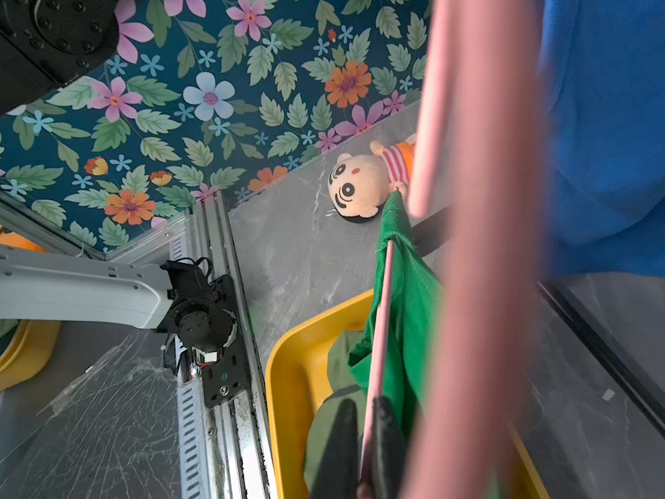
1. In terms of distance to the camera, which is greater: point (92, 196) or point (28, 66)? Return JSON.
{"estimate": "point (92, 196)"}
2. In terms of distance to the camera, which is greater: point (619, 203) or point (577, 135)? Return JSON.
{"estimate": "point (619, 203)"}
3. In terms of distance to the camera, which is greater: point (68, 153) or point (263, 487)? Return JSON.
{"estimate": "point (68, 153)"}
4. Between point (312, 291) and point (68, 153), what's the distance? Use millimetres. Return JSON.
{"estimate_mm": 491}
